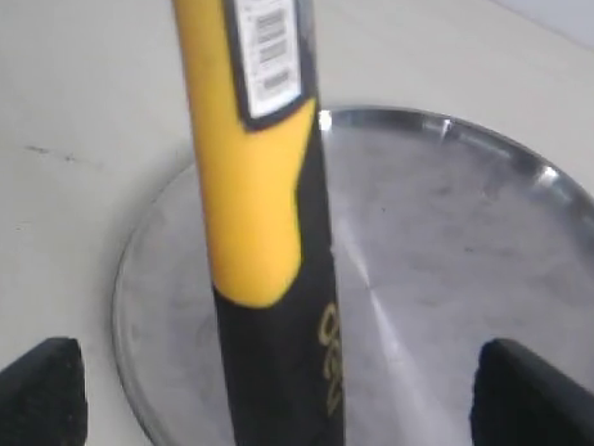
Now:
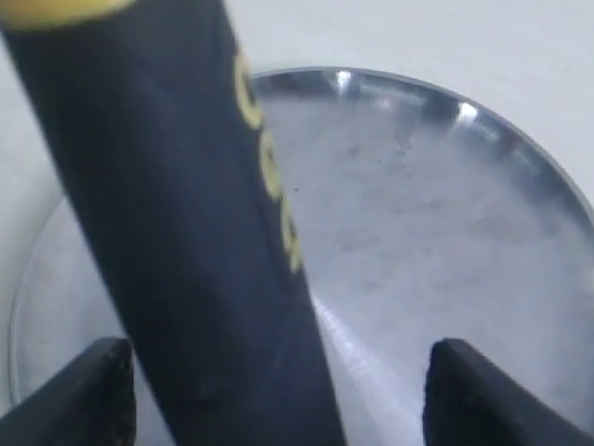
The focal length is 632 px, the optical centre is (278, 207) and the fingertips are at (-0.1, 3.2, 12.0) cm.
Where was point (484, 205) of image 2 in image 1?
[550, 263]
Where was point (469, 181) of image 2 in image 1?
[541, 240]
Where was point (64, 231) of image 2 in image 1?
[184, 195]
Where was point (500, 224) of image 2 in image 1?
[561, 283]
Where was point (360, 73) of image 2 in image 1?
[463, 124]
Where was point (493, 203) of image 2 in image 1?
[558, 264]
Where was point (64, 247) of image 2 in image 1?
[181, 206]
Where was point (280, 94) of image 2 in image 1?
[388, 127]
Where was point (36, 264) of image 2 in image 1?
[156, 210]
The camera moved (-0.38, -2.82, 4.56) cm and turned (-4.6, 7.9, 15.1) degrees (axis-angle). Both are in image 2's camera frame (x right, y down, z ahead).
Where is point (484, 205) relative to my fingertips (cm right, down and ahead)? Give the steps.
Same point in image 1: (550, 263)
Lens distortion: small
Without the rotation = (550, 263) rotated by (4.6, -7.9, -15.1) degrees = (451, 153)
Disparity in y = 153 − 205 = -52 px
Pixels from centre = 153 − 207 = -54 px
Depth = (focal length × move down − pixels from centre × move ahead) / disparity = (632 × (-2.82) − (-54) × 4.56) / (-52) = (-1782.24 − (-246.24)) / (-52) = -1536 / (-52) = 29.5 cm
Right of the camera = (x − centre x) × depth / focal length = (484 − 278) × 29.5 / 632 = 9.6 cm
Down from the camera = (y − centre y) × depth / focal length = (205 − 207) × 29.5 / 632 = -0.1 cm
From the fingertips = (right, down, depth) − fingertips = (9.6, -0.1, 29.5) − (-0.1, 3.2, 12.0) = (9.7, -3.3, 17.5) cm
Would closing now pinch that exact spot? no
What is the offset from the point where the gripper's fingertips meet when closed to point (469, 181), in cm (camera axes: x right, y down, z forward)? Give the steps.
Same point in image 1: (541, 240)
Lens distortion: small
Without the rotation = (541, 240) rotated by (4.6, -7.9, -15.1) degrees = (438, 134)
Disparity in y = 134 − 181 = -47 px
Pixels from centre = 134 − 207 = -73 px
Depth = (focal length × move down − pixels from centre × move ahead) / disparity = (632 × (-2.82) − (-73) × 4.56) / (-47) = (-1782.24 − (-332.88)) / (-47) = -1449.36 / (-47) = 30.8 cm
Right of the camera = (x − centre x) × depth / focal length = (469 − 278) × 30.8 / 632 = 9.3 cm
Down from the camera = (y − centre y) × depth / focal length = (181 − 207) × 30.8 / 632 = -1.3 cm
From the fingertips = (right, down, depth) − fingertips = (9.3, -1.3, 30.8) − (-0.1, 3.2, 12.0) = (9.4, -4.5, 18.8) cm
Would closing now pinch that exact spot? no
